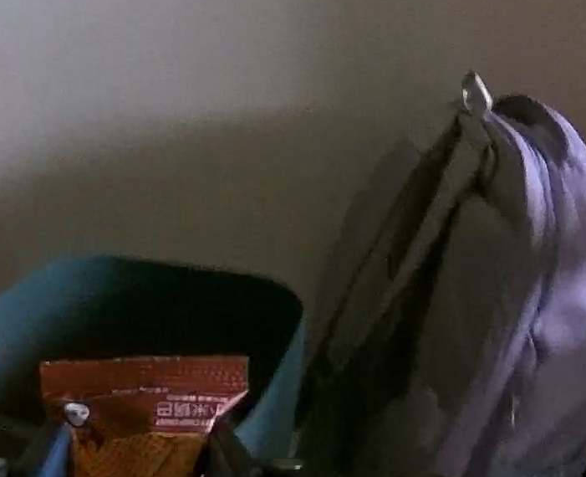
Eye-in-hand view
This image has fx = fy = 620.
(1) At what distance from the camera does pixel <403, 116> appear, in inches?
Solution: 27
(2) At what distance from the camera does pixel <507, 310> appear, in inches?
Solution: 16
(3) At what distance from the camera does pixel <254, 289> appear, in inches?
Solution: 19
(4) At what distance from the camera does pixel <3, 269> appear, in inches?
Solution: 31
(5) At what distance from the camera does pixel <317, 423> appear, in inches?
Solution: 22
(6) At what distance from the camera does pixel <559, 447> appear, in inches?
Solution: 17
